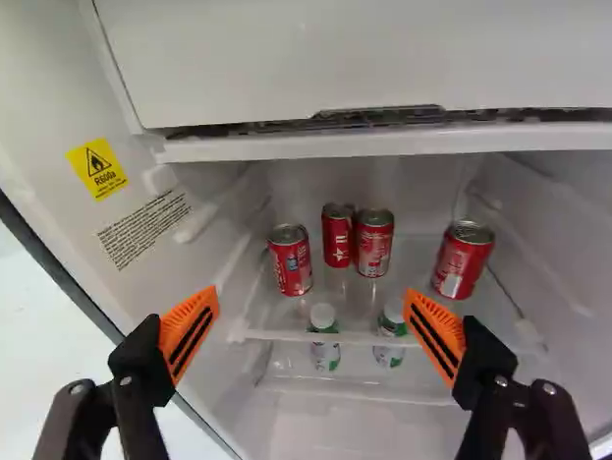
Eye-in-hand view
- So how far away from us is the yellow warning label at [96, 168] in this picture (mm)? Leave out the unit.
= 154
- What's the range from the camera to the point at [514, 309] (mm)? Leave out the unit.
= 307
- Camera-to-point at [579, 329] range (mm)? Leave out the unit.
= 219
